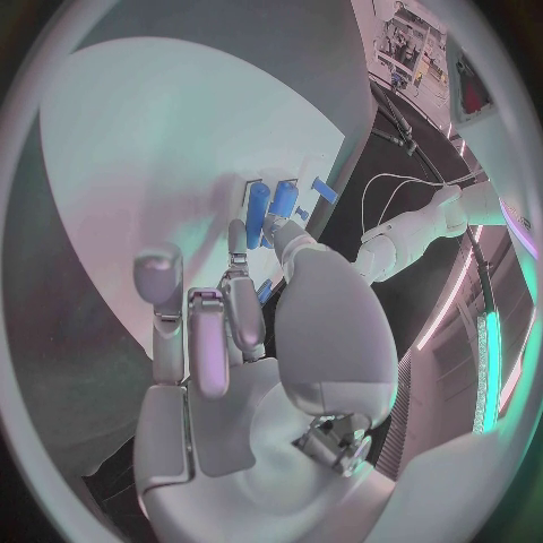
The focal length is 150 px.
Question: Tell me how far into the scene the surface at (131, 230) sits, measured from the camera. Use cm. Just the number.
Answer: 6.4

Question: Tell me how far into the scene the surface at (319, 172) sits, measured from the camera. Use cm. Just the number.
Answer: 23.6

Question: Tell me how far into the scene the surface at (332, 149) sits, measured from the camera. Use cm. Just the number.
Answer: 22.7

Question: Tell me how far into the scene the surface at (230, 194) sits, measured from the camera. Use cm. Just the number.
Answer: 11.3

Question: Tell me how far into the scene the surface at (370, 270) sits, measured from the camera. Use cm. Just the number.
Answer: 32.2

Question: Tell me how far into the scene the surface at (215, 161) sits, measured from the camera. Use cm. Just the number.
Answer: 8.6

